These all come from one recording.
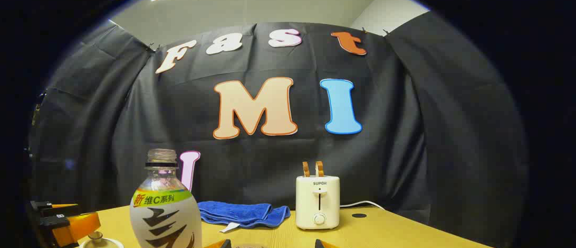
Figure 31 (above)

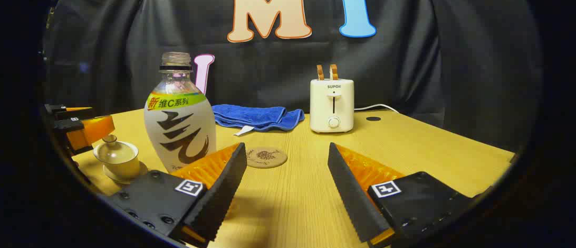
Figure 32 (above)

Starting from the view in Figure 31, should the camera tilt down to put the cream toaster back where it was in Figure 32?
yes

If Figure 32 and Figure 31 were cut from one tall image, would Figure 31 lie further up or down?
up

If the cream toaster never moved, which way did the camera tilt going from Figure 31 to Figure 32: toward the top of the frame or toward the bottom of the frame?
toward the bottom of the frame

